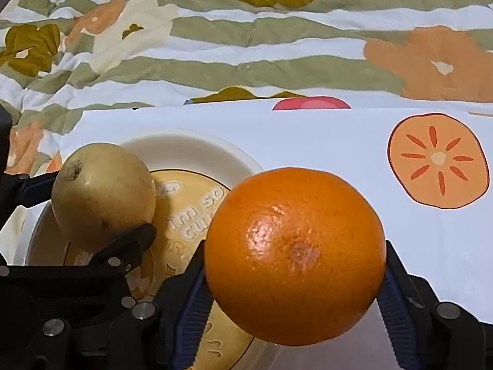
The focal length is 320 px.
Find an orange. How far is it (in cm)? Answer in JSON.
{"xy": [296, 241], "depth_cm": 8.5}
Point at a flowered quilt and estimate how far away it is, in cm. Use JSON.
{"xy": [383, 21], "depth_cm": 58.6}
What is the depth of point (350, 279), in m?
0.085
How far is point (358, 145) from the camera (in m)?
0.235
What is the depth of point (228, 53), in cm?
60.9
